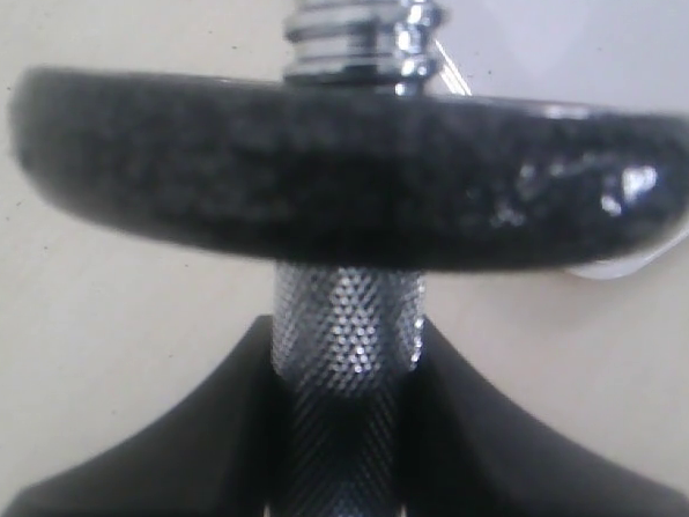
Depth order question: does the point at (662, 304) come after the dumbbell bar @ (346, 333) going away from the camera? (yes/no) Yes
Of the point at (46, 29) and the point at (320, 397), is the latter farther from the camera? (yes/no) No
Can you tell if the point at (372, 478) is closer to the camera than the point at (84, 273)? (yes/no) Yes
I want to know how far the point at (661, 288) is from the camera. 24.1 centimeters
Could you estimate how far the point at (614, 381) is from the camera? 23.0 centimeters
